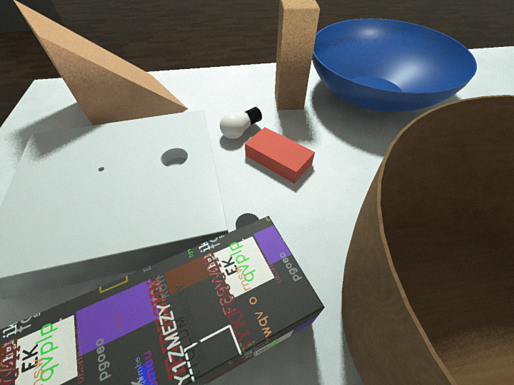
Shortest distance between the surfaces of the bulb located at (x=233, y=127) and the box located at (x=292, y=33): 34 mm
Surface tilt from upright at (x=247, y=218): 90 deg
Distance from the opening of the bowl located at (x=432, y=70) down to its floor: 53 mm
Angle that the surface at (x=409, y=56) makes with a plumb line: 47 deg
